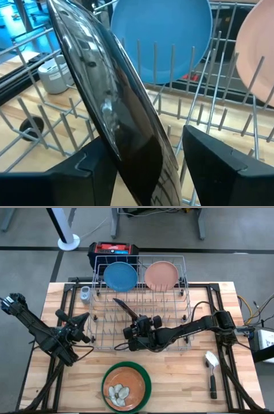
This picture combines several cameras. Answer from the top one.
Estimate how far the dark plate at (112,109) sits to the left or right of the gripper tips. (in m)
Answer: 0.022 meters to the left.
